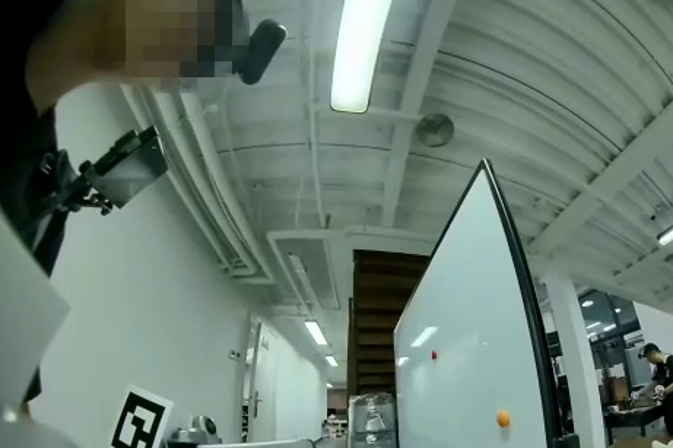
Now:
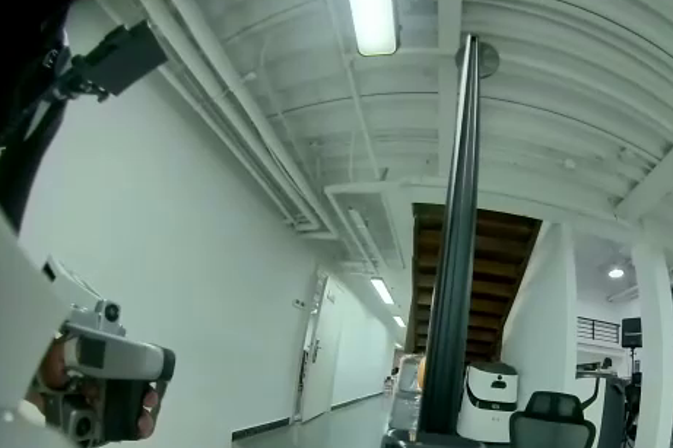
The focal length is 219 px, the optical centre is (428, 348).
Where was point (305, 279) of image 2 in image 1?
[238, 326]
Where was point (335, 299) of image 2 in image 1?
[268, 346]
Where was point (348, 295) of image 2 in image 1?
[280, 340]
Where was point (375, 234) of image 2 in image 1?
[313, 277]
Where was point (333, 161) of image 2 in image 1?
[277, 205]
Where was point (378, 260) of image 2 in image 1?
[313, 302]
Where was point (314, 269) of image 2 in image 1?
[247, 315]
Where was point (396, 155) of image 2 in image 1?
[341, 203]
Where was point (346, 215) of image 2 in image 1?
[286, 260]
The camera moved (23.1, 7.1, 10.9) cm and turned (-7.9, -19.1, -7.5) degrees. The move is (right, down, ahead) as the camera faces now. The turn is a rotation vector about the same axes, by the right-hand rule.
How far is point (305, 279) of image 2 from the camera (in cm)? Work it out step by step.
Match in image 1: (238, 326)
Lens distortion: too large to triangulate
Depth by eye ≈ 258.3 cm
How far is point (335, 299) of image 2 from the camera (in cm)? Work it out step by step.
Match in image 1: (268, 346)
Lens distortion: too large to triangulate
Depth by eye ≈ 329.7 cm
